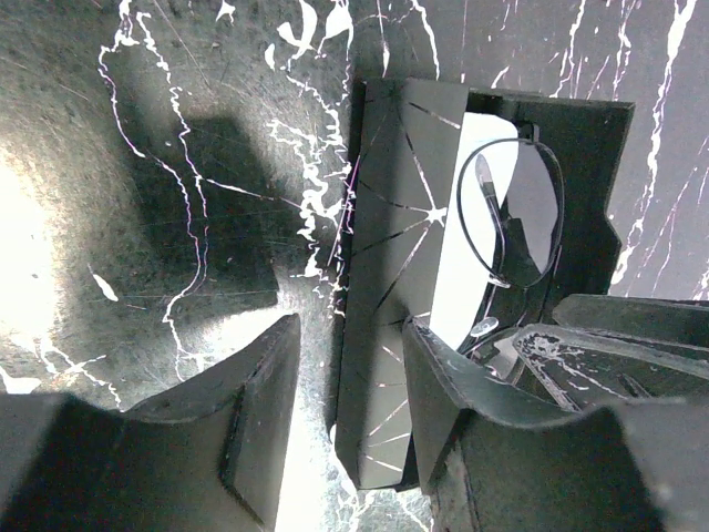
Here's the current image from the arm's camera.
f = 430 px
Judging from the image, how far is the spot at <413, 392> from the spot at <545, 58>, in centimetres? Number only.
=> 14.2
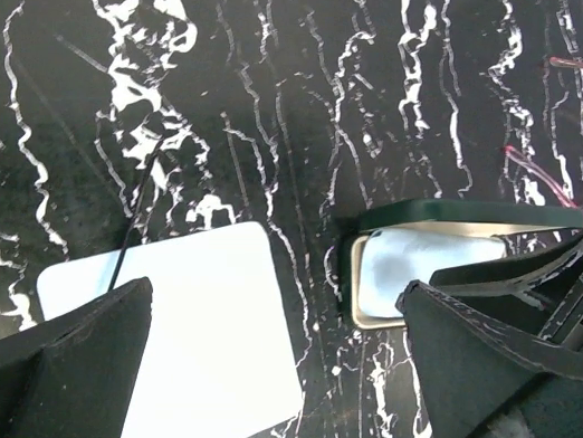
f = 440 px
Judging from the image, how far is the spot at <192, 190> from the spot at <94, 267>, in centimetres? Number only.
=> 7.4
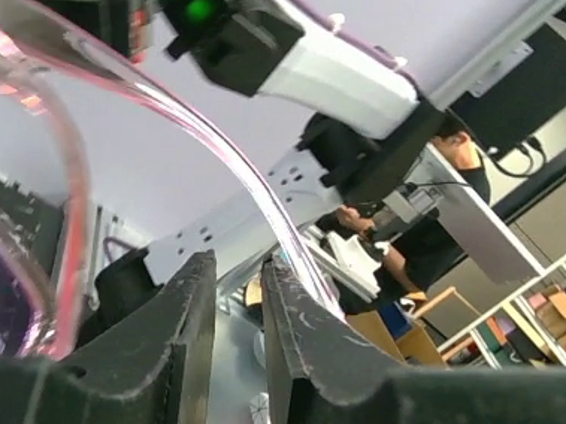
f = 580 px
Judging from the image, how far is the spot at <539, 220> from the spot at <296, 3>, in centimetres? Number only.
=> 424.8
